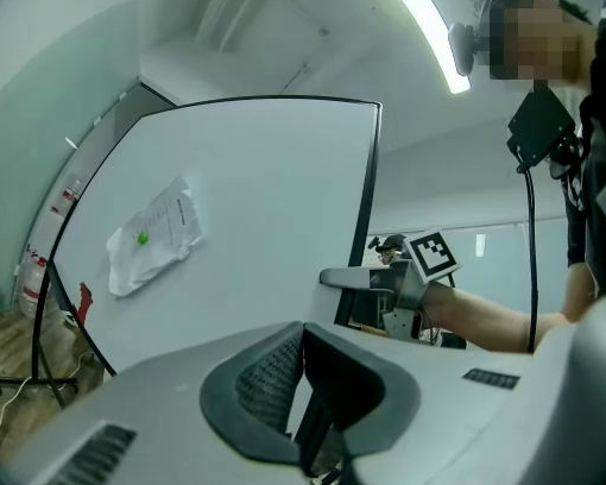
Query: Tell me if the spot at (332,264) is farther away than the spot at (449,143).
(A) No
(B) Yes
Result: (A) No
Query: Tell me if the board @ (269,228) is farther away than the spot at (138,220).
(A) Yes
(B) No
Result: (B) No
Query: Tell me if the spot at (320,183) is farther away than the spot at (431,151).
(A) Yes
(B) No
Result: (B) No
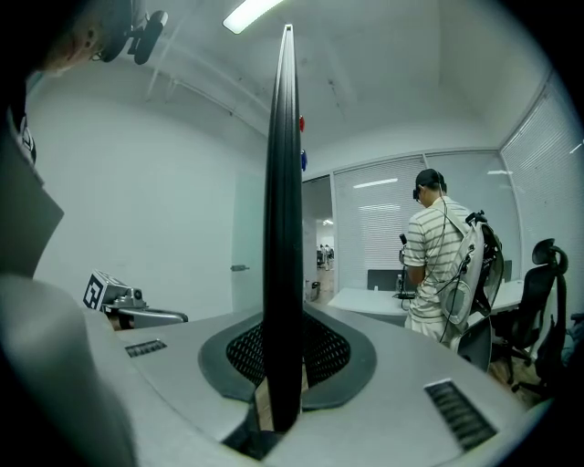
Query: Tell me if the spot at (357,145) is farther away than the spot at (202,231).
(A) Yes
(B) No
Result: (A) Yes
